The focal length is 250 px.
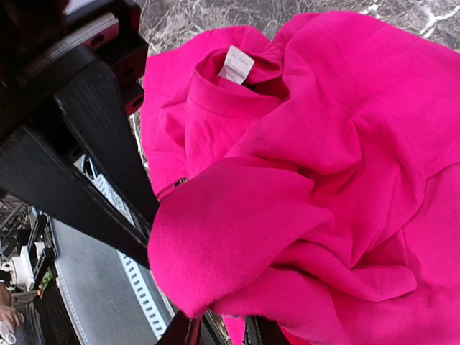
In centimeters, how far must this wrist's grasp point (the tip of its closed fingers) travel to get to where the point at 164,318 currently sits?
26.1

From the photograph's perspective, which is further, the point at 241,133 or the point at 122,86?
the point at 241,133

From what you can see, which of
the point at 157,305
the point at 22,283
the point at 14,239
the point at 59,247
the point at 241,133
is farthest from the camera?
the point at 14,239

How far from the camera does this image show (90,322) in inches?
16.96

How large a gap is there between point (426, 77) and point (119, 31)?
0.688 ft

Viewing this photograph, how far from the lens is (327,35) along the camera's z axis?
0.17 m

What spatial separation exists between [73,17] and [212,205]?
0.266 ft

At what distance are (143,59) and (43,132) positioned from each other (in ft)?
0.19

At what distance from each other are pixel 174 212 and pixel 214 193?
1.5 cm

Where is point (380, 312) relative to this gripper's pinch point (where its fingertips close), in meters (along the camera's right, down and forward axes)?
(0.103, 0.040, 0.027)

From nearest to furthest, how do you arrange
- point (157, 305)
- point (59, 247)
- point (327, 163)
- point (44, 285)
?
point (327, 163), point (157, 305), point (59, 247), point (44, 285)

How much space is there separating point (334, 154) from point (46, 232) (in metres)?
0.74

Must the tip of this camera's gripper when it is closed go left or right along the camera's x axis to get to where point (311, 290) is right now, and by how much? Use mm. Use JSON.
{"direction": "right", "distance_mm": 33}

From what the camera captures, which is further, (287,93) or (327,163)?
(287,93)

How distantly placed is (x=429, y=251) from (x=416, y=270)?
0.02 m

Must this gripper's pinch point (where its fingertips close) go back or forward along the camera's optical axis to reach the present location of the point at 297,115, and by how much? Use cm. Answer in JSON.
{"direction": "forward", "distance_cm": 5.4}

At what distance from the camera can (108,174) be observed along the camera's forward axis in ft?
0.22

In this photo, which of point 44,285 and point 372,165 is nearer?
point 372,165

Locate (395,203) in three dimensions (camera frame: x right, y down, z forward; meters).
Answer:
(0.123, 0.021, 0.146)

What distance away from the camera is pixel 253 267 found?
6.4 centimetres

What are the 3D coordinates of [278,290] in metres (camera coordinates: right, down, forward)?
(0.018, 0.038, 0.072)

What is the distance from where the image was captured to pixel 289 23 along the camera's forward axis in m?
0.20

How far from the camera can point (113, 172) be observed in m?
0.07

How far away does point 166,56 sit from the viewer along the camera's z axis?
291 millimetres

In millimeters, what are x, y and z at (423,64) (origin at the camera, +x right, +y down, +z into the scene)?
(160, -86, 137)

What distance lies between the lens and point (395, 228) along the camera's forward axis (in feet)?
0.48

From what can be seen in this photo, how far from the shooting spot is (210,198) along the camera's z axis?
81 mm
